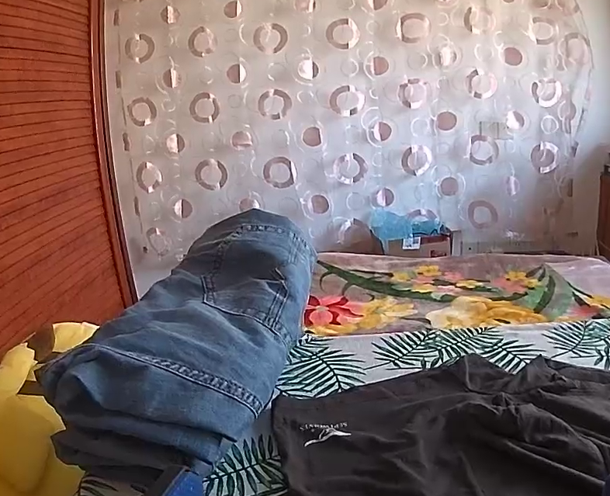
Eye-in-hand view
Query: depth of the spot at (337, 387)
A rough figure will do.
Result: From the viewpoint of this photo, the spot at (337, 387) is 0.46 m away.
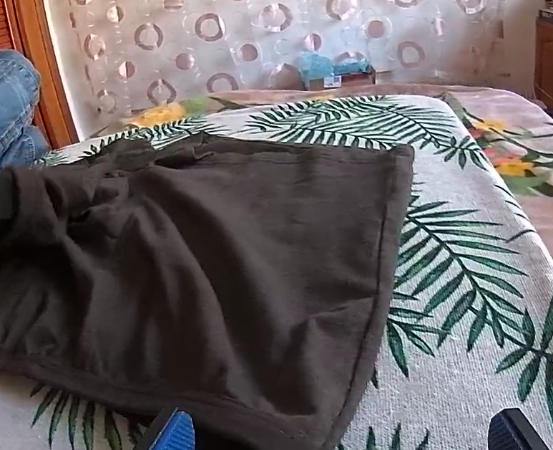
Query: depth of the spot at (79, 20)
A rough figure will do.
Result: From the viewpoint of this photo, the spot at (79, 20) is 1.99 m away.
